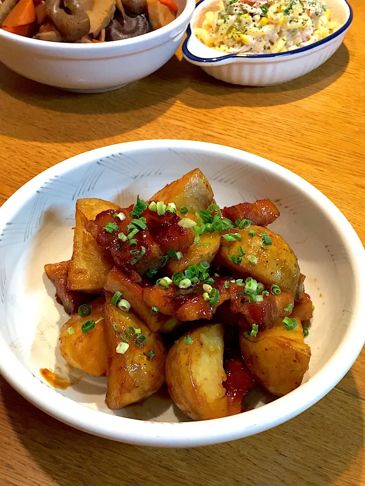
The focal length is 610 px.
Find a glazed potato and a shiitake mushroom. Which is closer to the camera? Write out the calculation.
Glazed potato: at (133, 361), depth ≈ 30.8 cm
Shiitake mushroom: at (127, 27), depth ≈ 54.8 cm
Compare the depths: 30.8 < 54.8
Closer to the camera: glazed potato
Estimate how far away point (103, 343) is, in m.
0.324
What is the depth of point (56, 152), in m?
0.498
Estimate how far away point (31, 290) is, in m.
0.371
